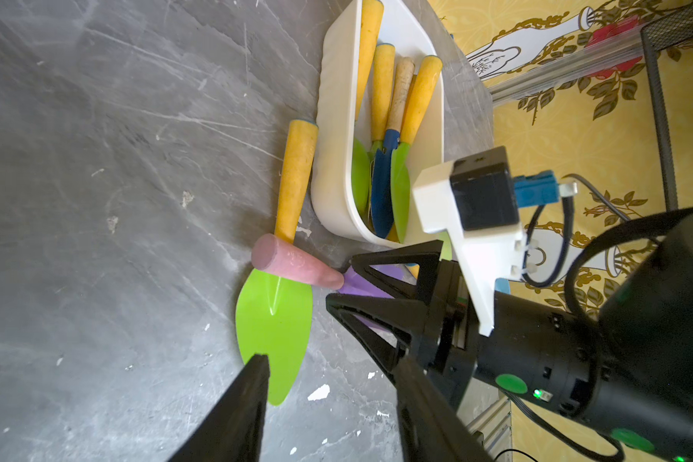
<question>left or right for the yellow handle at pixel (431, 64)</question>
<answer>Right.</answer>
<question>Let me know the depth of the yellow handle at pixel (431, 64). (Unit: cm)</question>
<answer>29.9 cm.</answer>
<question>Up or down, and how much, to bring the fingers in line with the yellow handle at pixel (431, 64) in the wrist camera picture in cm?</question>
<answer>10.8 cm up.</answer>
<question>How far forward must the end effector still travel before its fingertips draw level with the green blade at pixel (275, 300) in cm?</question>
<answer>10.7 cm.</answer>
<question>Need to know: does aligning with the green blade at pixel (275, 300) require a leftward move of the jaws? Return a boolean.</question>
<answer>True</answer>
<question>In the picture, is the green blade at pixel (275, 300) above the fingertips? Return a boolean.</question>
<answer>True.</answer>
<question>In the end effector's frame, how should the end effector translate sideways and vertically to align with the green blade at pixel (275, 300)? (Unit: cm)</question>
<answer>4.3 cm left, then 6.6 cm down.</answer>
